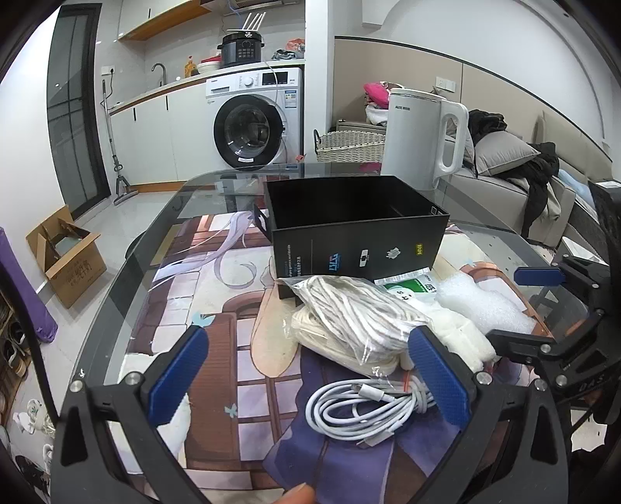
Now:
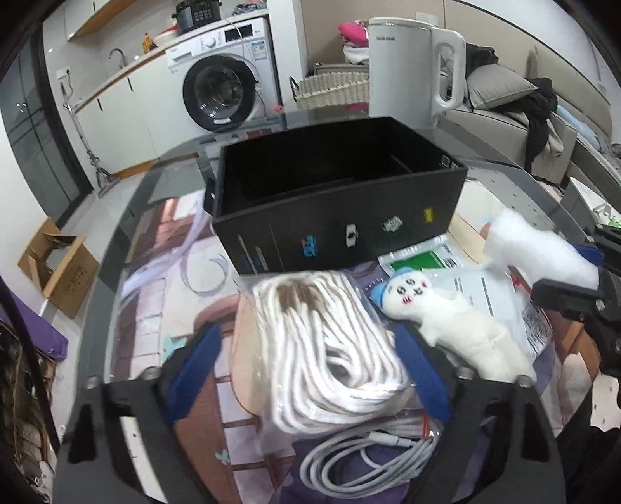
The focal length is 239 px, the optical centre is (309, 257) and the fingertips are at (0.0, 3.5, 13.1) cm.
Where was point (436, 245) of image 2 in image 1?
[420, 275]
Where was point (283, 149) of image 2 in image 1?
[316, 189]
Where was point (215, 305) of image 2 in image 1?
[243, 295]
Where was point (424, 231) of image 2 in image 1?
[412, 263]
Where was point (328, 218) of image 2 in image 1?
[351, 242]
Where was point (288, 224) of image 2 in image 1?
[324, 242]
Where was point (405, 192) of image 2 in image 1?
[405, 229]
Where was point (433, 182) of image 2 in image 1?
[425, 224]
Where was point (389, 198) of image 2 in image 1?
[394, 233]
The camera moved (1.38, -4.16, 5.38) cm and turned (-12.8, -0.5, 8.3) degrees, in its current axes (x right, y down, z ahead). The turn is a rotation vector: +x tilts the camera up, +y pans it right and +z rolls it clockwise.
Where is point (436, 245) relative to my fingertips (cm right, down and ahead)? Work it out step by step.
In image 1: (420, 275)
Lens distortion: large, but it has little effect on this depth
Corrected for the turn = (420, 275) rotated by (12.8, 0.5, -8.3) degrees = (422, 205)
Shift in y = 205 - 245 = -40 px
Pixels from centre = 205 - 257 = -52 px
Depth = (focal length * move down - pixels from centre * move ahead) / shift = (239 * (-4.16) - (-52) * 5.38) / (-40) = (-994.24 - (-279.76)) / (-40) = -714.48 / (-40) = 17.9 cm
Right of the camera: about 10.7 cm
Down from the camera: about -1.1 cm
Offset = (right, down, depth) - fingertips = (10.7, -1.1, 17.9) - (0.0, 3.5, 13.1) = (10.7, -4.6, 4.8) cm
Between the fingers? no
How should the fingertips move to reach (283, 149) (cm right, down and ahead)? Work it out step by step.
In image 1: (316, 189)
Lens distortion: too large to triangulate
Estimated depth: about 20.0 cm
Right of the camera: about -2.4 cm
Down from the camera: about -9.9 cm
Offset = (right, down, depth) - fingertips = (-2.4, -9.9, 20.0) - (0.0, 3.5, 13.1) = (-2.4, -13.4, 6.9) cm
Between the fingers? no
